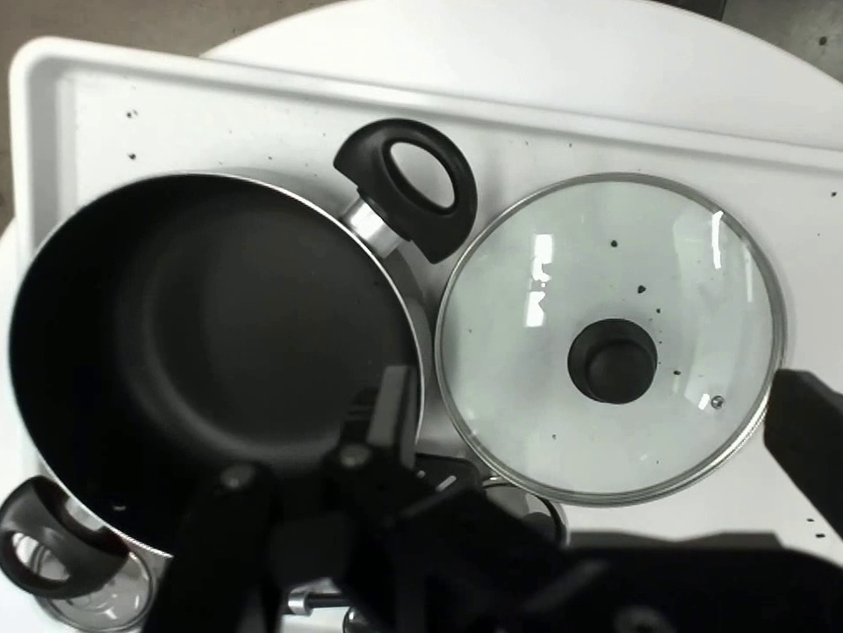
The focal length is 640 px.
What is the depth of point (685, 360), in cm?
47.8
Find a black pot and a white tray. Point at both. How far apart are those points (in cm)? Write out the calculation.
Black pot: pixel (248, 307), depth ≈ 50.3 cm
White tray: pixel (695, 146), depth ≈ 43.1 cm
Offset across the image ≈ 34.1 cm
Depth offset = 50.3 - 43.1 = 7.2 cm
Total distance = √(offset across the image² + depth offset²) = √(34.1² + 7.2²) = 34.9 cm
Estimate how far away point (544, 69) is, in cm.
43.7
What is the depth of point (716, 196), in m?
0.452
